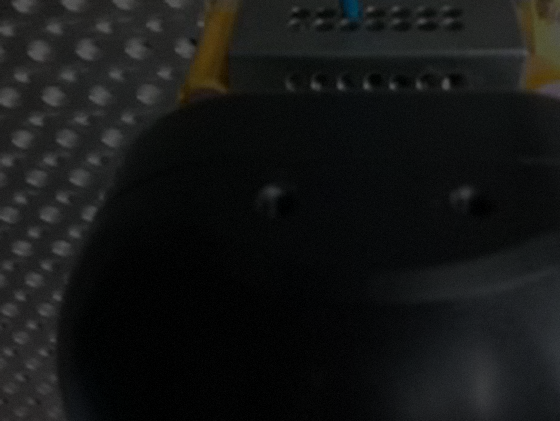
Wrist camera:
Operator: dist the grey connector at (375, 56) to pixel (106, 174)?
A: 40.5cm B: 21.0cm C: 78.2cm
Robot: B
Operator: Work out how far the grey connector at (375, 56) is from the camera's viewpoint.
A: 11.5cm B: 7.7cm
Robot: A
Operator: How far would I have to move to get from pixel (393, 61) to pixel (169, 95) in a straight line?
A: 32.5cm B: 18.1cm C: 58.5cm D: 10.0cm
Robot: B
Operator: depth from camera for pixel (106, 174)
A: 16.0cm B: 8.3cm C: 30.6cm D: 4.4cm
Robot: C
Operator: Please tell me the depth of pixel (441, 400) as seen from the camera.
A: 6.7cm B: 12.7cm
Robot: A
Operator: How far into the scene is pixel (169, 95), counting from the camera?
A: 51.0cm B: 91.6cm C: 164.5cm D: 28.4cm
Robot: D
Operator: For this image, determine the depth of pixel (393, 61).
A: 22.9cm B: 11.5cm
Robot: B
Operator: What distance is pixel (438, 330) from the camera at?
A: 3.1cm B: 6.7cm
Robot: B
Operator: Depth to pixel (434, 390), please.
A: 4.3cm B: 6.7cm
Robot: B
